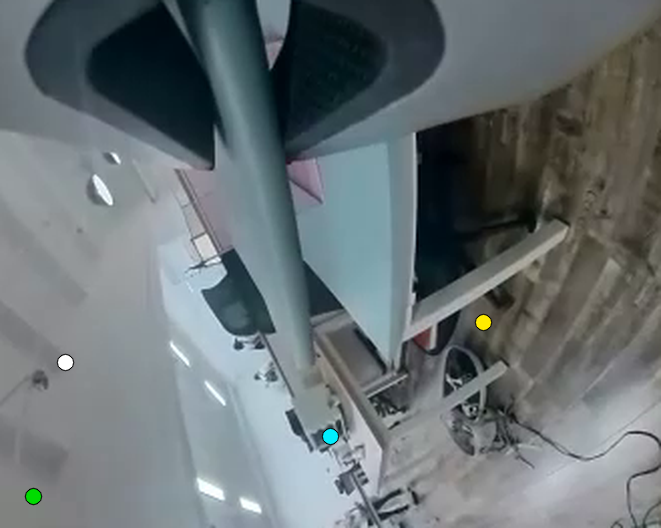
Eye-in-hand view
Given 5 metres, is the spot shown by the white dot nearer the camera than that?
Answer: Yes
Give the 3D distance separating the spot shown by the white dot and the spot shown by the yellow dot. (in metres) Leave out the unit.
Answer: 4.35
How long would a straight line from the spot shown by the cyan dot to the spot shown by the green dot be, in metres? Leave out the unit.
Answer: 2.54
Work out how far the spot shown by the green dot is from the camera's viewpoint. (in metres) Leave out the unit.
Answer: 1.23
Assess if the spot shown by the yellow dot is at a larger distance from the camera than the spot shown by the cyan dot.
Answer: No
